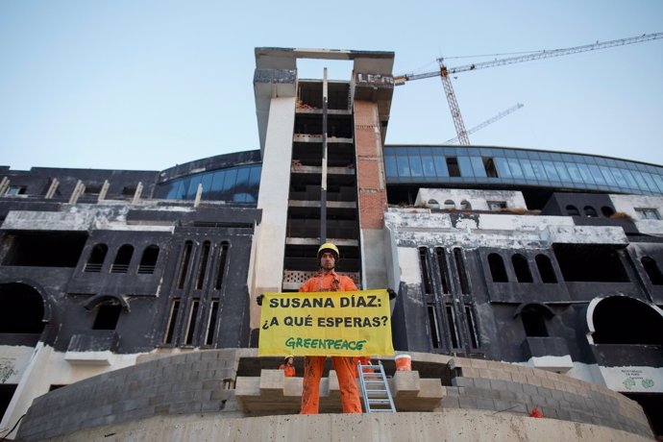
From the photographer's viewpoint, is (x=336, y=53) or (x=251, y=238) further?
(x=336, y=53)

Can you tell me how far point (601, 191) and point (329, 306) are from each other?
134 ft

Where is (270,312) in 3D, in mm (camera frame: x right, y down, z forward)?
(-1086, 1633, 7988)

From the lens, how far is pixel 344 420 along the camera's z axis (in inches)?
229

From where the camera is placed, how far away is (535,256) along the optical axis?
24.6 m

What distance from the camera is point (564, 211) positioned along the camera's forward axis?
107 ft

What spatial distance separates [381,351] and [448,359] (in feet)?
17.3

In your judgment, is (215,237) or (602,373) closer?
(602,373)

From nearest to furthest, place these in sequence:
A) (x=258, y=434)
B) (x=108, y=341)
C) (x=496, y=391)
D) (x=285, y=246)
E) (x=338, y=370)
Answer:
1. (x=258, y=434)
2. (x=338, y=370)
3. (x=496, y=391)
4. (x=108, y=341)
5. (x=285, y=246)

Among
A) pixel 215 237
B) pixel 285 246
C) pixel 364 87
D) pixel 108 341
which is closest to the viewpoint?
pixel 108 341

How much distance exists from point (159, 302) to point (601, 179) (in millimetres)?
39132

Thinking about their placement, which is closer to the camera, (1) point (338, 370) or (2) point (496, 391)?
(1) point (338, 370)

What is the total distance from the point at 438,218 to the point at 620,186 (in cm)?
2549

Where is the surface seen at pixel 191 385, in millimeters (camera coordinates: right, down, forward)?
(-3642, 4293, 11695)

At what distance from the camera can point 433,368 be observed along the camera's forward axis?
11961 millimetres

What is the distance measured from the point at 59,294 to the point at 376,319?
19.8 metres

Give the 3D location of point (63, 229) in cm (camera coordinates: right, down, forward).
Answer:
(-1412, 43, 2369)

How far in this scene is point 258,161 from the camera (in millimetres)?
40188

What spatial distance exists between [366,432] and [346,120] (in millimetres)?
34461

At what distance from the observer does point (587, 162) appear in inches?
1646

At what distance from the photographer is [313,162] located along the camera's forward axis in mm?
38656

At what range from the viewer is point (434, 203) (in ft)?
112

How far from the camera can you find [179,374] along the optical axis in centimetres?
1205
